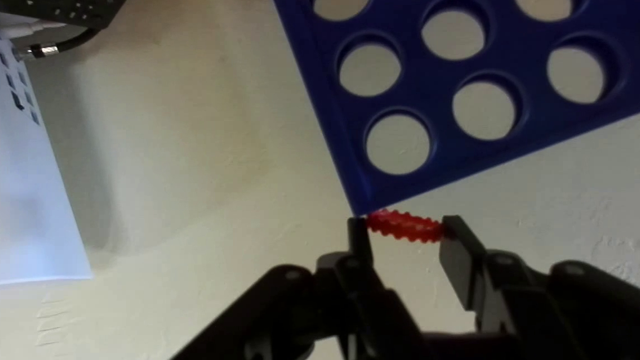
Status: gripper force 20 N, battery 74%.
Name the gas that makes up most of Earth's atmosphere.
Nitrogen.
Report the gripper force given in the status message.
The gripper force is 20 N.
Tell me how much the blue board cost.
Can't tell from the photo.
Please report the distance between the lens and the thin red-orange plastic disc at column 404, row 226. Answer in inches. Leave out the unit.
6.2
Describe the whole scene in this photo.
A black gripper holds a red, ridged-edge piece next to the corner of a dark blue board with round holes. They are above a pale, off-white surface. At the left are a white object with small openings along its edge and, near the top, part of a black object and a cable.
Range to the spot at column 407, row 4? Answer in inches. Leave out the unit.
6.0
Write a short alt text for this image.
A black gripper holds a red ridged piece beside a blue board with round holes.
